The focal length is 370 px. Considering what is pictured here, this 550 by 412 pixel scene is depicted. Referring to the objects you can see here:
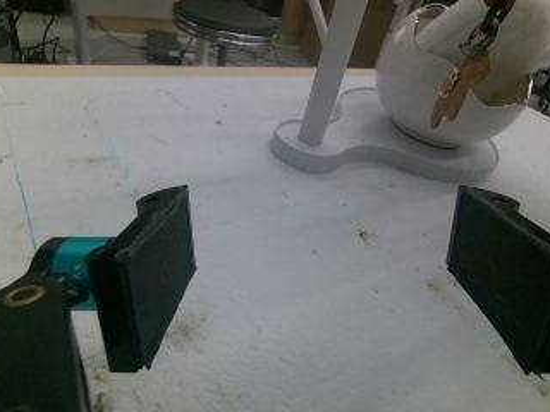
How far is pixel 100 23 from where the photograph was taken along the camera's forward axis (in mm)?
2079

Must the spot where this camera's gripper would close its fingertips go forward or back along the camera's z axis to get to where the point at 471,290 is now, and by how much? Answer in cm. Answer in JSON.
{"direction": "back", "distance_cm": 1.8}

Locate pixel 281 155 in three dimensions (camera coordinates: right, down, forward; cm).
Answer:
(0.5, -3.9, 28.4)

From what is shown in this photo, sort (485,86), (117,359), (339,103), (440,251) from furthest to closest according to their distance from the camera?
(339,103), (485,86), (440,251), (117,359)

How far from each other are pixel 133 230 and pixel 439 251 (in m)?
0.214

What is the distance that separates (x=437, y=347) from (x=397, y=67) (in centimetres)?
22.8

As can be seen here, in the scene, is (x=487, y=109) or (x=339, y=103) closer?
(x=487, y=109)

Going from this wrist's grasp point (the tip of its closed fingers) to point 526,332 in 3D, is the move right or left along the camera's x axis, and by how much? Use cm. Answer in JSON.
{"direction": "right", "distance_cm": 3.8}

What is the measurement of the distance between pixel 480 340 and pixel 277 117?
0.797ft

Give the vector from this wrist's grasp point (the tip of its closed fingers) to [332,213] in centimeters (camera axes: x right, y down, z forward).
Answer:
(2.4, -0.1, 13.5)

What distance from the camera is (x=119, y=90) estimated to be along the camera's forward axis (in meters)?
0.319

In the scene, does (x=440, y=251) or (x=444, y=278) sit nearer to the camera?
(x=444, y=278)

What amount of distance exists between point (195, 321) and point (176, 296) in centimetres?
7.6

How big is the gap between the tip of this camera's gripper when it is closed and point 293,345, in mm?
75

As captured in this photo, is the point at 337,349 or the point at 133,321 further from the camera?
the point at 337,349

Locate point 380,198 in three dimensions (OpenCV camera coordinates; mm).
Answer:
(79, -6, 276)

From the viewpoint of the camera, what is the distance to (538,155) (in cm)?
45.1

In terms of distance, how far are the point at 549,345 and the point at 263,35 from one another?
1130 millimetres

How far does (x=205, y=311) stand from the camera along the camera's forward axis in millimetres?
166

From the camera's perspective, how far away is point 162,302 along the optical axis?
83 millimetres

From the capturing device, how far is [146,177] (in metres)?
0.232

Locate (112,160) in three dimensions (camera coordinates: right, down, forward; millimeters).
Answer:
(-103, -29, 238)

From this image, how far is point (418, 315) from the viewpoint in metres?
0.193

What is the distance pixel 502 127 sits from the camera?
30.8 centimetres

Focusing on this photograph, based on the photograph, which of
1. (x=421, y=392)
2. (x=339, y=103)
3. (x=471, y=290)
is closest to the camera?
(x=471, y=290)

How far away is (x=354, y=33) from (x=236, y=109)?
134 mm

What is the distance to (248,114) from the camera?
0.339 metres
